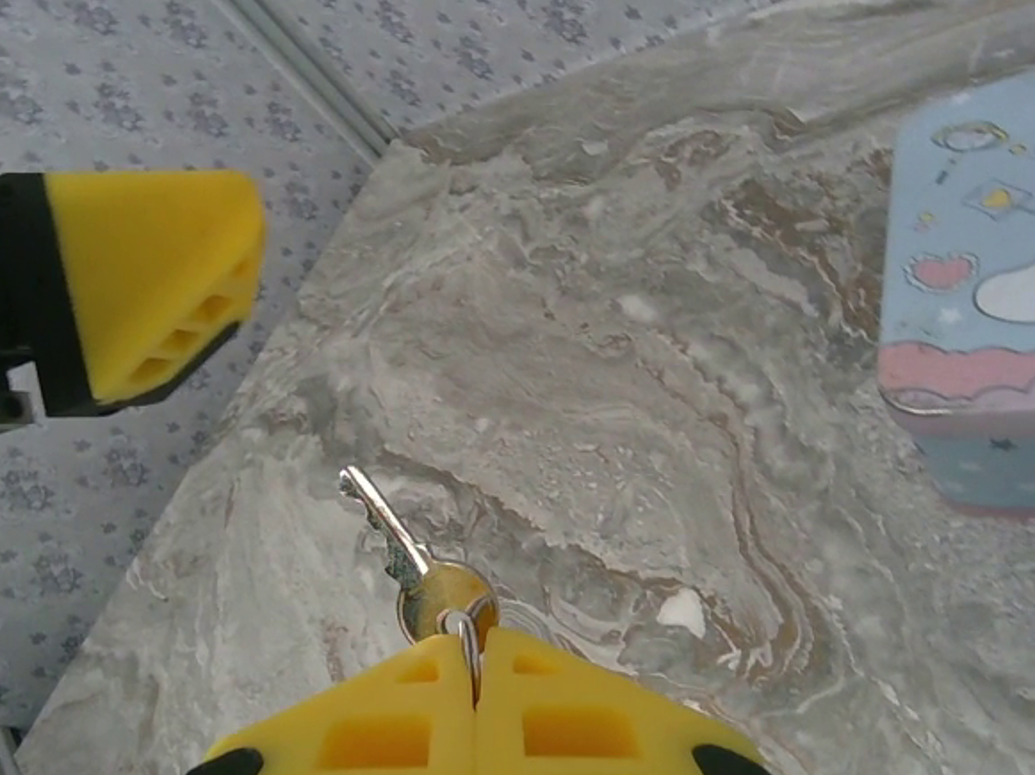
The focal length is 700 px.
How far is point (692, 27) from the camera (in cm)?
51.1
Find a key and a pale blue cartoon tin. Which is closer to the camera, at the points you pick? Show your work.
Key: pixel (439, 588), depth ≈ 9.6 cm
Pale blue cartoon tin: pixel (957, 312), depth ≈ 19.9 cm
Comparison: 9.6 < 19.9
Closer to the camera: key
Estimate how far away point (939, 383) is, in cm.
19.2
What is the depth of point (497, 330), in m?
0.467
